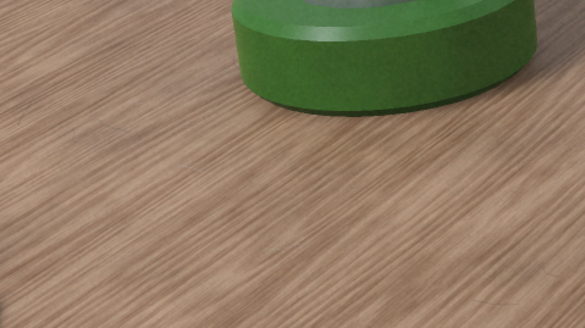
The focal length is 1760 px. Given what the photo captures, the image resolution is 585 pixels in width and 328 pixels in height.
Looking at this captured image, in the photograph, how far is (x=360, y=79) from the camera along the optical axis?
24.89 inches

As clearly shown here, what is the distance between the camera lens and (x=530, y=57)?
664mm

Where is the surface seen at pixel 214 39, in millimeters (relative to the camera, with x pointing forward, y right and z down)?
(745, -33, -53)

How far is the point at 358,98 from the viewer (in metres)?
0.64

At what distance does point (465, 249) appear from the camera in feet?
1.75

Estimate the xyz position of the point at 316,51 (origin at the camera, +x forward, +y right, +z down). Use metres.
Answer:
(0.633, 0.009, -0.041)

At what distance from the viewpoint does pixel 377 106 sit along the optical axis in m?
0.64

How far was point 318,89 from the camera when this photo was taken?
2.099 feet

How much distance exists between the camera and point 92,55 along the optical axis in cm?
74.6

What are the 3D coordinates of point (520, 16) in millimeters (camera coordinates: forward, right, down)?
(652, 85, -55)

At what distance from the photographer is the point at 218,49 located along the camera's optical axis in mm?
732

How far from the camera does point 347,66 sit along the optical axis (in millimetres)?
631
